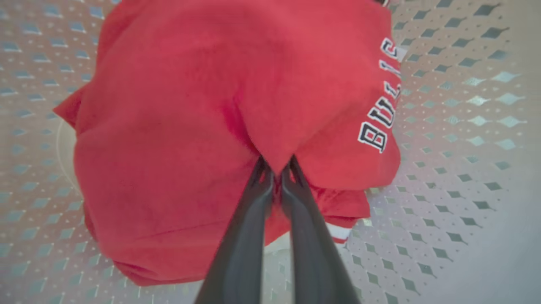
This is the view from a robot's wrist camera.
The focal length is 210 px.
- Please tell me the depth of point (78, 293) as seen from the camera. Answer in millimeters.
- 115 mm
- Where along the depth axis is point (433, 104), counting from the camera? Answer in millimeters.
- 131 mm
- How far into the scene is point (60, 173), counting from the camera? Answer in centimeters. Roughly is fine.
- 13 cm
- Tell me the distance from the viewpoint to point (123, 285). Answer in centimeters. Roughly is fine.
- 14 cm
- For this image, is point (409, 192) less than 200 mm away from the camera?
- yes
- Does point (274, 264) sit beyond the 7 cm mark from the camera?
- yes
